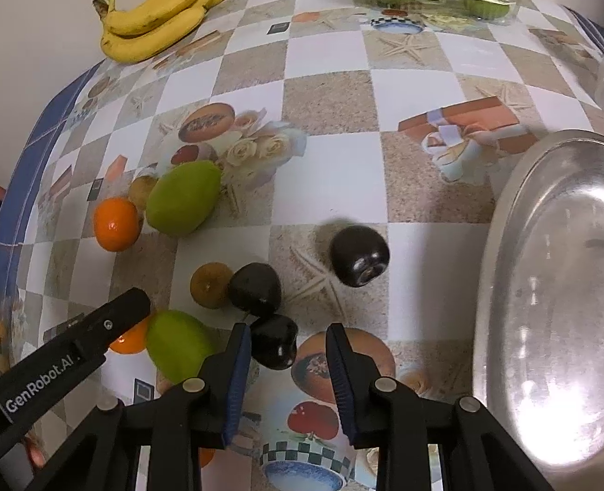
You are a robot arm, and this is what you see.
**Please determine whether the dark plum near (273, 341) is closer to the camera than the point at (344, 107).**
yes

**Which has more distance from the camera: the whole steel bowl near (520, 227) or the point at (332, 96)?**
The point at (332, 96) is the more distant one.

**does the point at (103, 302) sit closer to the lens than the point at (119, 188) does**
yes

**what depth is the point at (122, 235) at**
About 0.171 meters.

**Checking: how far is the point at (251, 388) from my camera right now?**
Estimated at 0.140 meters.

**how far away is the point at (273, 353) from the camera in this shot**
I'd estimate 0.125 meters.

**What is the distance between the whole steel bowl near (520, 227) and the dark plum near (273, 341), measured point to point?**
Approximately 0.137 meters.

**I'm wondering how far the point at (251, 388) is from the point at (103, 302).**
My estimate is 0.142 meters.

